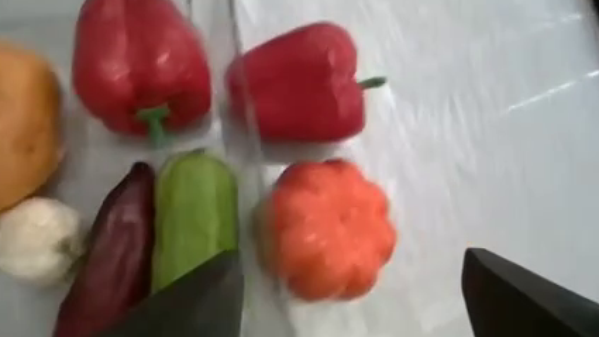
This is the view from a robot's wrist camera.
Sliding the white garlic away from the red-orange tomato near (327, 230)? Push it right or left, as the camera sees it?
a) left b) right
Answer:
a
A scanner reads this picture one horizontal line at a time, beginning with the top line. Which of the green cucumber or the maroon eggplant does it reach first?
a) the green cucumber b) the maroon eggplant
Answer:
a
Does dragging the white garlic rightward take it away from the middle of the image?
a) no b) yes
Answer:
a
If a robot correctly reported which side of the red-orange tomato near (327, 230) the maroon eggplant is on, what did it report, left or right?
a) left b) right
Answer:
a
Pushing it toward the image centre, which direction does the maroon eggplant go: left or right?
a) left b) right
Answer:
b
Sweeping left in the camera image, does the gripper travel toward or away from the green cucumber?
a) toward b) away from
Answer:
a
